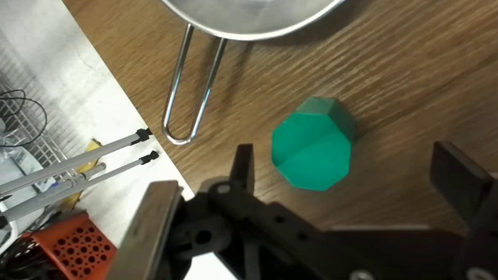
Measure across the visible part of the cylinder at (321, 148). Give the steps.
Actual span ≈ 4.0 cm
Edge pixels: (289, 114), (346, 175)
Apparent span = sqrt((346 - 289)^2 + (175 - 114)^2) = 83 px
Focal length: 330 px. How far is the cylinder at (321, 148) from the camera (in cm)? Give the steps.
Depth = focal length * actual span / apparent span = 330 * 4.0 / 83 = 15.9 cm
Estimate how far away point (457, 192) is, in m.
0.139
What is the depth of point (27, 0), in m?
1.070
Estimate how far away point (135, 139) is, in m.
0.998
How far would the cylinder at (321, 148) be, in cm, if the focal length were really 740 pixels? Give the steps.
Depth = focal length * actual span / apparent span = 740 * 4.0 / 83 = 35.7 cm
